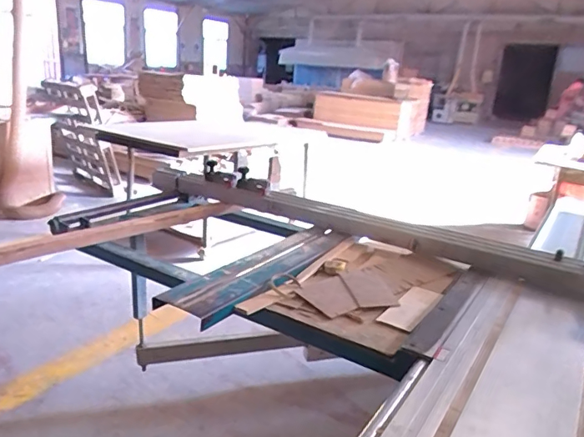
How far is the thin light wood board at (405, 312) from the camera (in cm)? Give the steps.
Endpoints: (376, 320), (442, 295)
Real span ≈ 16.8 cm
Apparent span = √((442 − 376)² + (320 − 295)²) = 71 px
Focal length ≈ 480 px
Depth = focal length × real span ÷ apparent span = 480 × 16.8 ÷ 71 = 113.6 cm
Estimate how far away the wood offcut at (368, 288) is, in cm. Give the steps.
Endpoints: (339, 274), (398, 304)
Real span ≈ 16.5 cm
Apparent span = √((398 − 339)² + (304 − 274)²) = 66 px
Depth = focal length × real span ÷ apparent span = 480 × 16.5 ÷ 66 = 120.0 cm
